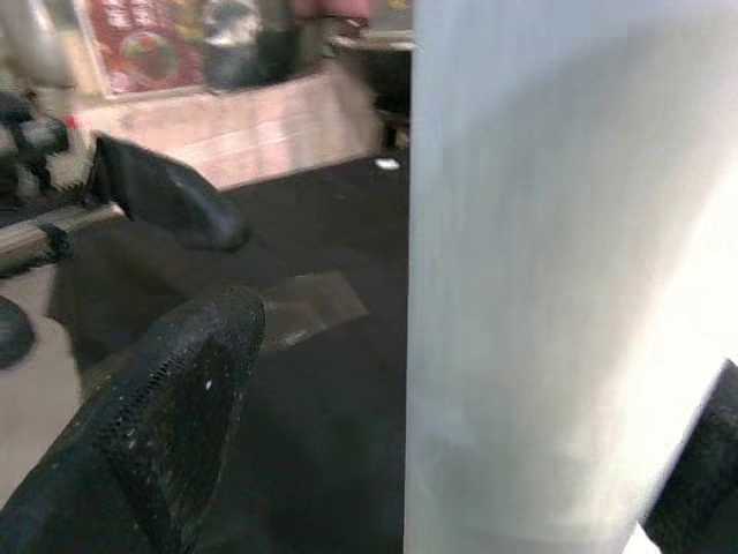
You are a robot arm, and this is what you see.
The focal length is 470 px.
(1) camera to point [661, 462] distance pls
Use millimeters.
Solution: 63 millimeters
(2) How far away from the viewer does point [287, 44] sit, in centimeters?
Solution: 78.6 centimeters
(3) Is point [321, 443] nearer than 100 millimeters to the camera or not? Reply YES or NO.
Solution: NO
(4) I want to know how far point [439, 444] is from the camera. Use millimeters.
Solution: 68 millimeters
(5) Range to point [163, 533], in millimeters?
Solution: 63 millimeters
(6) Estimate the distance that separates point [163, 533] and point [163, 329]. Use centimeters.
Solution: 2.8 centimeters
